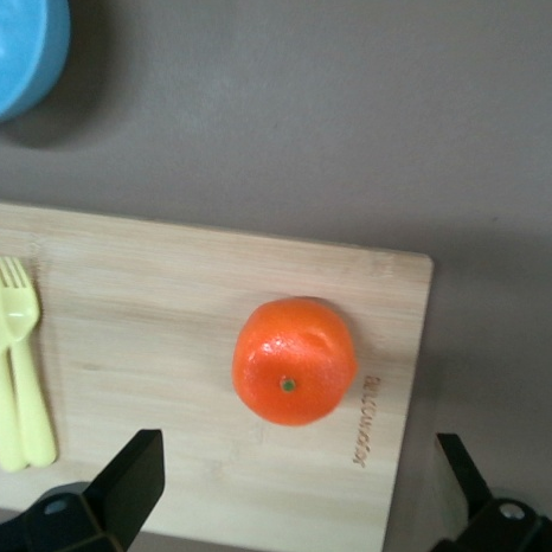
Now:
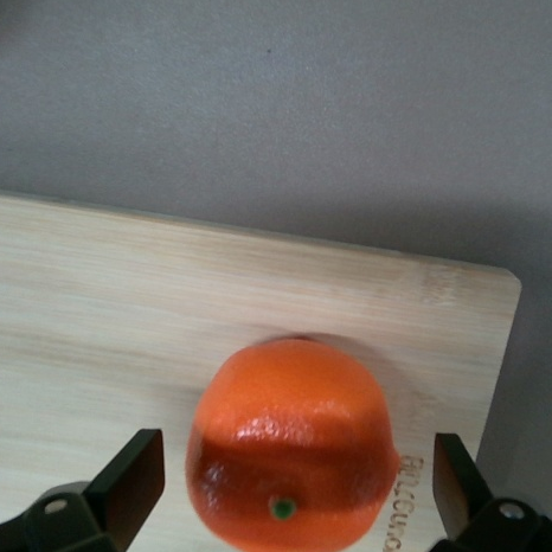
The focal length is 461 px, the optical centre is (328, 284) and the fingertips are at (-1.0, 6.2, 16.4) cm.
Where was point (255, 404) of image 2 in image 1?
[271, 330]
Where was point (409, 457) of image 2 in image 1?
[370, 377]
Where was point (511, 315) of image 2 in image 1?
[427, 282]
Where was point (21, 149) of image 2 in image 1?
[125, 188]
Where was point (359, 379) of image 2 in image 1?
[333, 318]
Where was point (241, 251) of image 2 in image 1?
[261, 247]
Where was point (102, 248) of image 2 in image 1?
[176, 247]
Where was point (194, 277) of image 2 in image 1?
[233, 264]
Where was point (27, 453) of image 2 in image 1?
[125, 381]
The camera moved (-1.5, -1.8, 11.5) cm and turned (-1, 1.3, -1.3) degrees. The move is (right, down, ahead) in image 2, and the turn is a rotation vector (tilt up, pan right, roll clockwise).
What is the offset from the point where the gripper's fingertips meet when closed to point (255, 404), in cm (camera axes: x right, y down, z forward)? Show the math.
Match in image 1: (271, 330)
Lens distortion: small
Corrected for the turn = (271, 330) rotated by (1, -1.3, 1.3) degrees = (260, 321)
Disparity in y = 321 − 404 = -83 px
Pixels from centre = 321 − 284 = 37 px
Depth = (focal length × move down − pixels from centre × move ahead) ÷ disparity = (461 × (-1.8) − 37 × 11.5) ÷ (-83) = (-829.8 − 425.5) ÷ (-83) = -1255.3 ÷ (-83) = 15.1 cm
Right of the camera = (x − centre x) × depth ÷ focal length = (255 − 328) × 15.1 ÷ 461 = -2.4 cm
Down from the camera = (y − centre y) × depth ÷ focal length = (404 − 284) × 15.1 ÷ 461 = 3.9 cm
Offset = (right, down, depth) − fingertips = (-2.4, 3.9, 15.1) − (-1.0, 6.2, 16.4) = (-1.4, -2.3, -1.3) cm
Is that point where the fingertips would close? no
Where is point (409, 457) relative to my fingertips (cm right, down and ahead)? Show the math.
Match in image 1: (370, 377)
Lens distortion: small
Corrected for the turn = (370, 377) rotated by (1, -1.3, 1.3) degrees = (357, 369)
Disparity in y = 369 − 457 = -88 px
Pixels from centre = 369 − 284 = 85 px
Depth = (focal length × move down − pixels from centre × move ahead) ÷ disparity = (461 × (-1.8) − 85 × 11.5) ÷ (-88) = (-829.8 − 977.5) ÷ (-88) = -1807.3 ÷ (-88) = 20.5 cm
Right of the camera = (x − centre x) × depth ÷ focal length = (409 − 328) × 20.5 ÷ 461 = 3.6 cm
Down from the camera = (y − centre y) × depth ÷ focal length = (457 − 284) × 20.5 ÷ 461 = 7.7 cm
Offset = (right, down, depth) − fingertips = (3.6, 7.7, 20.5) − (-1.0, 6.2, 16.4) = (4.6, 1.5, 4.1) cm
Is that point where the fingertips would close? no
